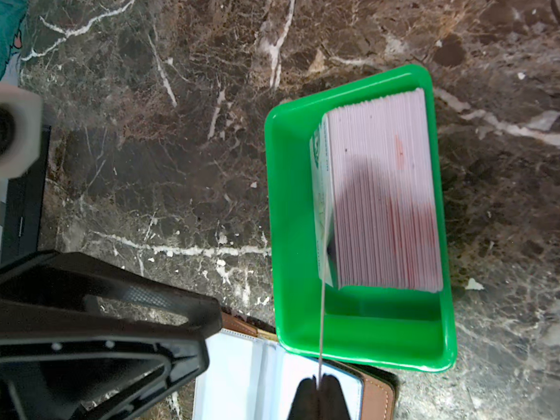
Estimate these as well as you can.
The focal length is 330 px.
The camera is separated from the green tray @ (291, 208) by twenty centimetres.
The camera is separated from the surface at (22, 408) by twelve centimetres.
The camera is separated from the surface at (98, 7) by forty centimetres.
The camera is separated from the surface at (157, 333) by twelve centimetres.
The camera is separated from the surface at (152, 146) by thirty-three centimetres.
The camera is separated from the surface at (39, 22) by forty-nine centimetres.
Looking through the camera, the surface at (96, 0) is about forty centimetres away.
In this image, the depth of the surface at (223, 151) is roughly twenty-seven centimetres.
